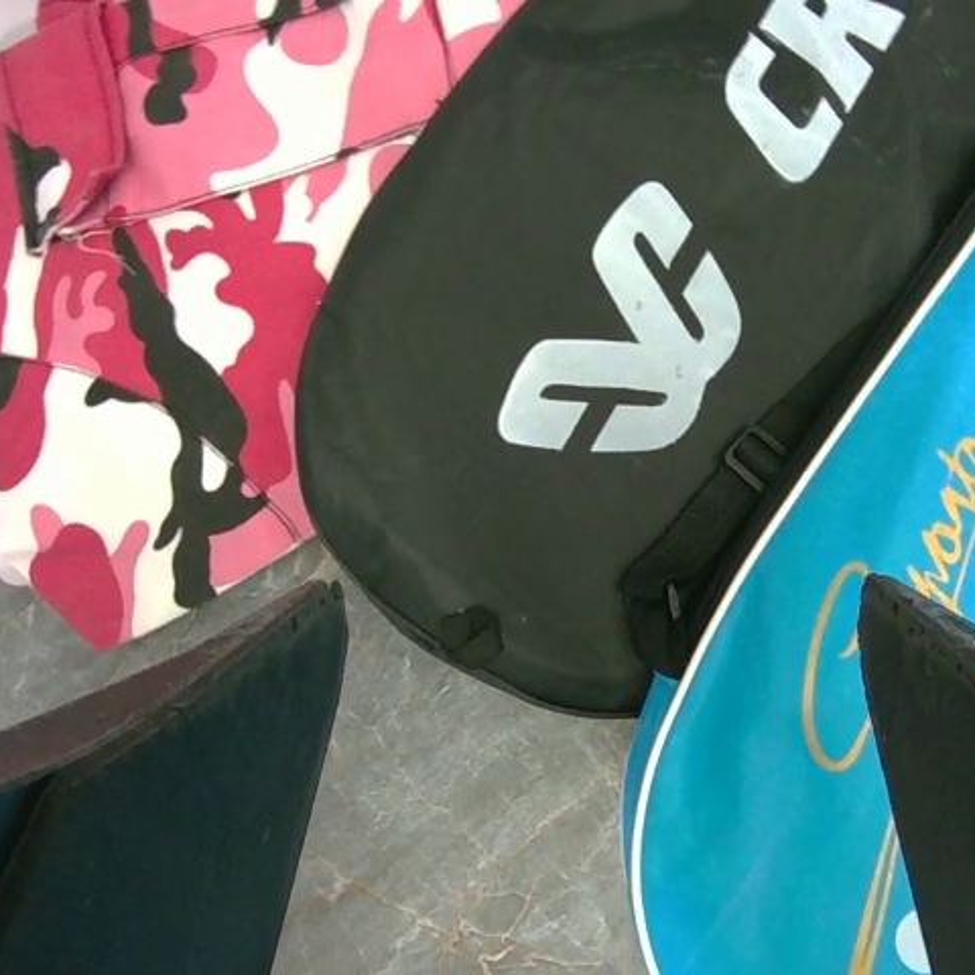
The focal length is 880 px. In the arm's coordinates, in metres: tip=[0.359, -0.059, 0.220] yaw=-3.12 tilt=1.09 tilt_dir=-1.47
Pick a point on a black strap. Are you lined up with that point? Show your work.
Black strap: at (665, 588)
Going straight down, the gripper lands at: (677, 634)
Gap right in the image ≈ -0.005 m
Gap up in the image ≈ 0.017 m
Image right, in the arm's axes = (cos(yaw), sin(yaw)) = (cos(-3.12), sin(-3.12)) = (-1.000, -0.022)
Image up, in the arm's axes = (-sin(yaw), cos(yaw)) = (0.022, -1.000)
Move = gap right × image right + gap up × image up = -0.005 × (-1.000, -0.022) + 0.017 × (0.022, -1.000) = (0.005, -0.017) m
Target = tip + move = (0.359, -0.059) + (0.005, -0.017) = (0.364, -0.076) m
Length of the move = √(0.005² + (-0.017)²) = 0.018 m
Lined up (within 0.02 m)? 0.018 < 0.02, so yes
